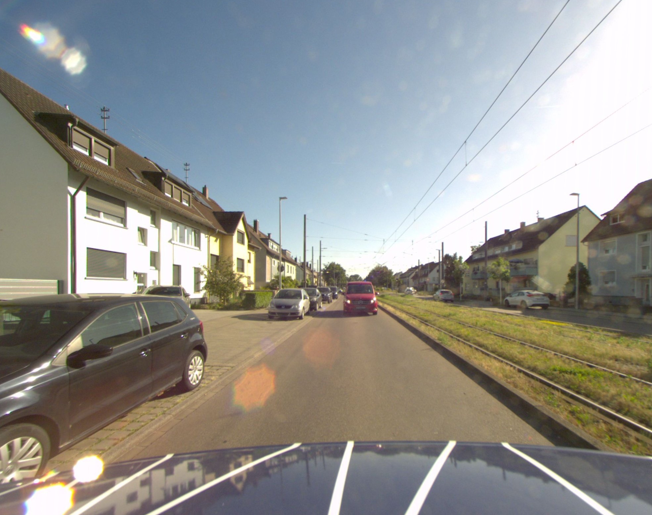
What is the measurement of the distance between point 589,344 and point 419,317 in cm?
738

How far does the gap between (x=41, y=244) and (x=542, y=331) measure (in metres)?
20.1

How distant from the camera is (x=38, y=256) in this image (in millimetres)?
13722

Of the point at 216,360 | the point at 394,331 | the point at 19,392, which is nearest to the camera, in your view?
the point at 19,392

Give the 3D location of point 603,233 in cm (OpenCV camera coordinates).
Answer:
(2551, -224, 2587)

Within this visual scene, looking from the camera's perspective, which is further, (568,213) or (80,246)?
(568,213)

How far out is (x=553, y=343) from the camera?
763 cm

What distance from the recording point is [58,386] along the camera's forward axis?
2609 mm

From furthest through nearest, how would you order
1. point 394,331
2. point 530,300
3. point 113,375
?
1. point 530,300
2. point 394,331
3. point 113,375

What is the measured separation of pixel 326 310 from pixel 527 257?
3161cm

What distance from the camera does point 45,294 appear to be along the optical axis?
506 inches

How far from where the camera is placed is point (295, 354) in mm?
7393

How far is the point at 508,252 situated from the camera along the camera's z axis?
1670 inches

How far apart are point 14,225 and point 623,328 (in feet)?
84.2

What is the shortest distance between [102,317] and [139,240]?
56.5ft

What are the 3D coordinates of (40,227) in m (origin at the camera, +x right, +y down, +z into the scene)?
(-11.72, -1.13, 13.83)

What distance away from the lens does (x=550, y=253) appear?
3504 cm

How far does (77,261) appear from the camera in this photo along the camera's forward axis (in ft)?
46.1

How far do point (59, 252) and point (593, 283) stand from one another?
38.7m

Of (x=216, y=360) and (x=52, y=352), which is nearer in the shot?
(x=52, y=352)

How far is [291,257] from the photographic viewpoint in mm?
61223

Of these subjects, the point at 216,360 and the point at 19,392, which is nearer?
the point at 19,392

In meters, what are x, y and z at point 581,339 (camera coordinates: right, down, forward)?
(7.85, 2.49, 8.33)
